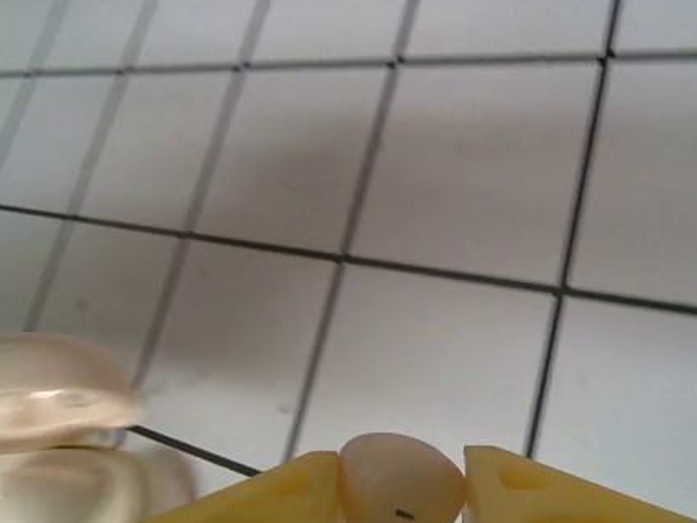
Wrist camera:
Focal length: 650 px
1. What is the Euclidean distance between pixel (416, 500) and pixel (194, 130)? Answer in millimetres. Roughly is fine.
320 mm.
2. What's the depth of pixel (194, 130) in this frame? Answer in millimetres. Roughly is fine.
370 mm.
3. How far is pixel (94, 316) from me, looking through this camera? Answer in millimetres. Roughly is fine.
366 mm.
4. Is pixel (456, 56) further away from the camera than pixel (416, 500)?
Yep.
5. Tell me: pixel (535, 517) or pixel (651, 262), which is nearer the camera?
Pixel (535, 517).
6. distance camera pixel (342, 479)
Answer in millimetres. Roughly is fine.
86 mm.
